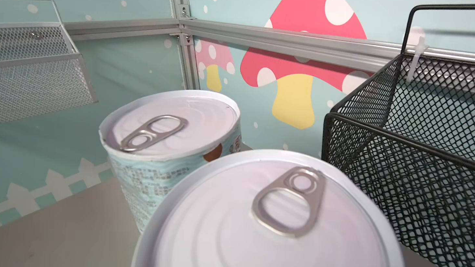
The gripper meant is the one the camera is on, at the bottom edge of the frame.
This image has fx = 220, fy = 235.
- How far are you from the can at [267, 253]? Measure from the fingertips.
- 37 millimetres
